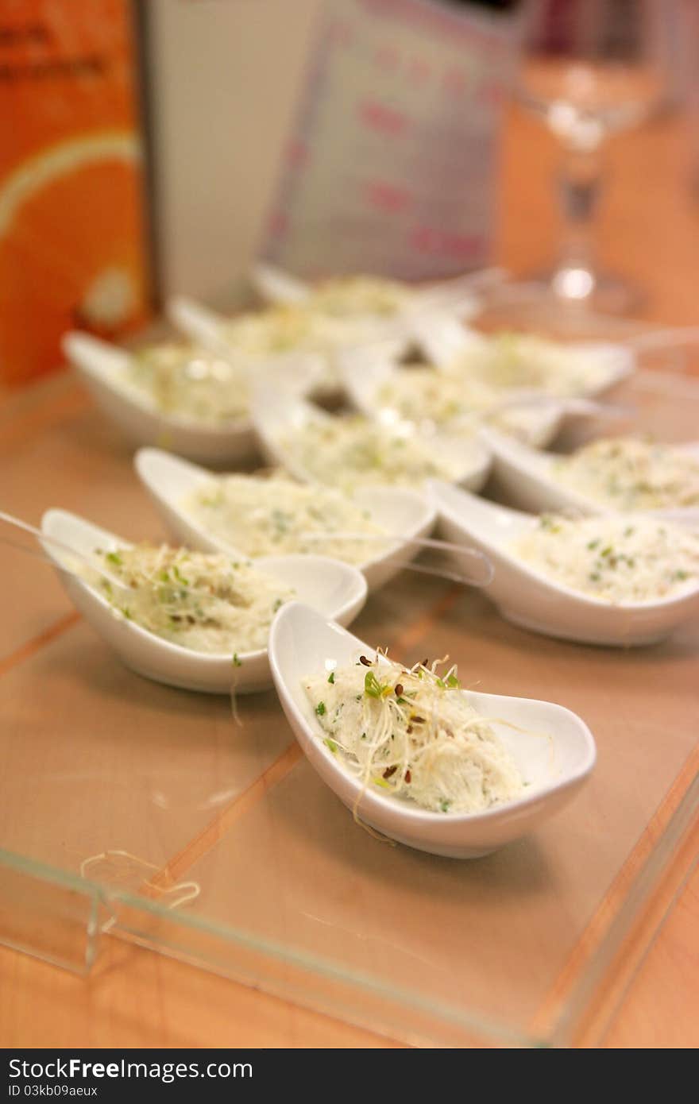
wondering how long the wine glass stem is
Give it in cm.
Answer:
8.3
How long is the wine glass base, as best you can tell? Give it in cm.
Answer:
6.6
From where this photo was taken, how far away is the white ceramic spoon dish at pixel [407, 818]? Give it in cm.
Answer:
51.6
